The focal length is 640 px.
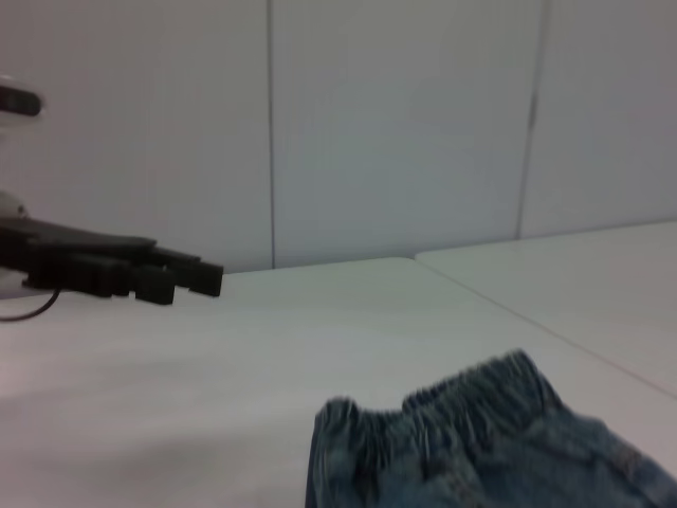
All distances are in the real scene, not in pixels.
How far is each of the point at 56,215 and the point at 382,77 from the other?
0.427m

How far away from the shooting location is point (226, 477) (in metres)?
0.423

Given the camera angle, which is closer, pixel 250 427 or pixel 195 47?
pixel 250 427

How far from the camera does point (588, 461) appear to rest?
0.407m

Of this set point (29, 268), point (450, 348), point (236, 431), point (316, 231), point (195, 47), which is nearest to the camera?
point (29, 268)

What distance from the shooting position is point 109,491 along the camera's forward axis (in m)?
0.410

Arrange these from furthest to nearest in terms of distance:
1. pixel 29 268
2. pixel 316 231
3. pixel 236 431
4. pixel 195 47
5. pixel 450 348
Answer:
pixel 316 231 → pixel 195 47 → pixel 450 348 → pixel 236 431 → pixel 29 268

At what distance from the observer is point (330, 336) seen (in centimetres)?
64.3

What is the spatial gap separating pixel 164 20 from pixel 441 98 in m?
0.364

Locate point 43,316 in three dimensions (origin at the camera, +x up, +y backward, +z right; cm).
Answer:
(-6.5, -68.5, -31.9)

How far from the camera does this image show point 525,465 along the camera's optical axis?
16.05 inches

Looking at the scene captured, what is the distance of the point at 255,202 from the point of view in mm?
818

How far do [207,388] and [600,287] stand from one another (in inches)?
19.81

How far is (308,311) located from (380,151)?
10.44 inches

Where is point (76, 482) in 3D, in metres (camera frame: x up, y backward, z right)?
(-0.148, -0.421, -0.175)

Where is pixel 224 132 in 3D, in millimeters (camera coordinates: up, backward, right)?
(148, -772, -145)

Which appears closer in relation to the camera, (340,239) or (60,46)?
(60,46)

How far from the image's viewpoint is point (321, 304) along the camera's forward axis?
727mm

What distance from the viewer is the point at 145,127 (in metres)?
0.738

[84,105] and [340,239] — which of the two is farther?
[340,239]

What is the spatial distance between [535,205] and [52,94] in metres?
0.678

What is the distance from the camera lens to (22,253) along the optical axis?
36.9 centimetres

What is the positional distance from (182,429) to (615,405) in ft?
1.109
